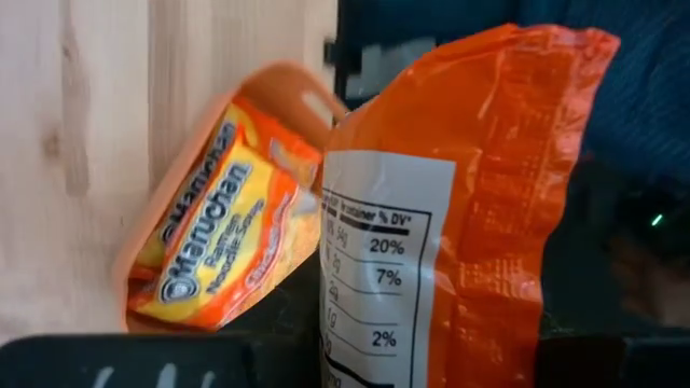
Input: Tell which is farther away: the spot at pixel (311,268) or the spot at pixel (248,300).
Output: The spot at pixel (248,300), by depth.
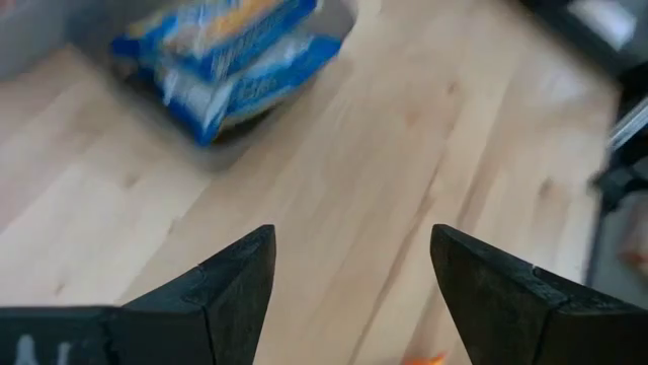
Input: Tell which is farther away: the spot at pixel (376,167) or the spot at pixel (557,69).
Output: The spot at pixel (557,69), by depth.
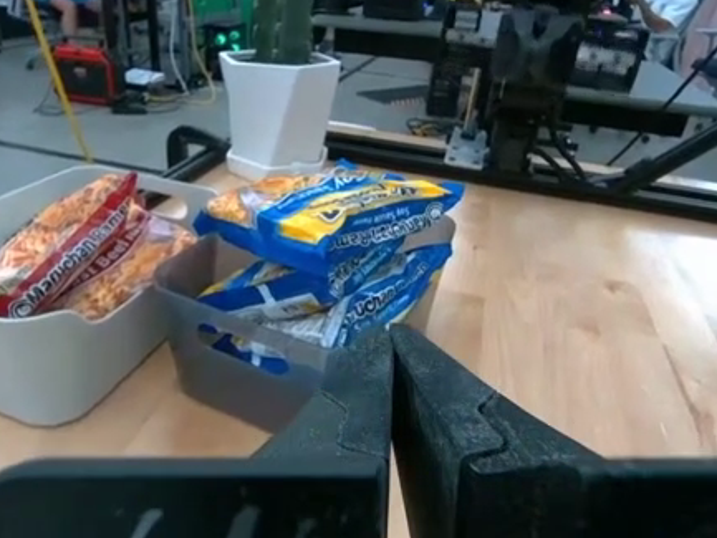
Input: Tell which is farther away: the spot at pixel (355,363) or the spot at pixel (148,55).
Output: The spot at pixel (148,55), by depth.
